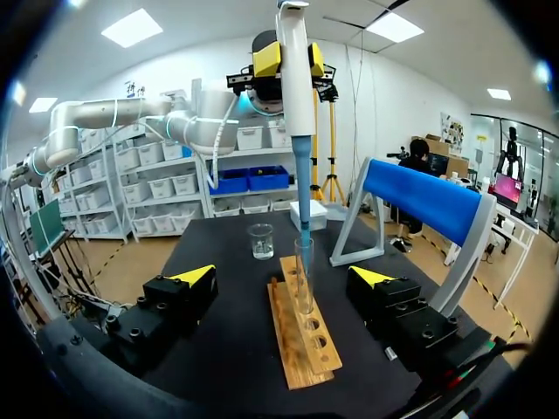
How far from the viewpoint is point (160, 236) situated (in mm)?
2036

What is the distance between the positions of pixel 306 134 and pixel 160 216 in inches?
88.06

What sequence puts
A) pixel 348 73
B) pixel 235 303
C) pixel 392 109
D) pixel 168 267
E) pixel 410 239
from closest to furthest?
pixel 235 303
pixel 168 267
pixel 410 239
pixel 348 73
pixel 392 109

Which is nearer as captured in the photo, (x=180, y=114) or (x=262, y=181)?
(x=180, y=114)

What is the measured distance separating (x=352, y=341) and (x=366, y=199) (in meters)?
2.800

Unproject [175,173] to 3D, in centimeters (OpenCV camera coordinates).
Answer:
(-145.2, -41.9, 215.1)

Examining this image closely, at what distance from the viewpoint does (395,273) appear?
37.9 centimetres

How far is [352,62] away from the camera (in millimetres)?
2022

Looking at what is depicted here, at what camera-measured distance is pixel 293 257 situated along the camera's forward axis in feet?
1.182

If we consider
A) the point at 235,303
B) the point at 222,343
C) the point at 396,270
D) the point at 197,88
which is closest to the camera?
the point at 222,343

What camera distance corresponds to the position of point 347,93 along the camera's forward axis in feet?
7.182

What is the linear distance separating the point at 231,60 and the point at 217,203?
6.295 feet

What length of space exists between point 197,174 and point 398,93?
3.315m

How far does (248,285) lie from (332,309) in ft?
0.645

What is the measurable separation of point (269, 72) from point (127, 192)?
239.7cm

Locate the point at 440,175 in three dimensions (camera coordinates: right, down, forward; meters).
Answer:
(1.696, -0.317, 1.430)

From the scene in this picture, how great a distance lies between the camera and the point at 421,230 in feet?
5.765

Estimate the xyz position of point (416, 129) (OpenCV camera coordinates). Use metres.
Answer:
(2.446, -1.378, 2.539)

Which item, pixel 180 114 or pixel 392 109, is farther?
pixel 392 109

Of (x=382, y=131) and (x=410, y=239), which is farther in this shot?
(x=382, y=131)

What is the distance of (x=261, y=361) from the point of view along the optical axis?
216mm

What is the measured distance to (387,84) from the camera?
7.209ft

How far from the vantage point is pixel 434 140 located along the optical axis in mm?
2323
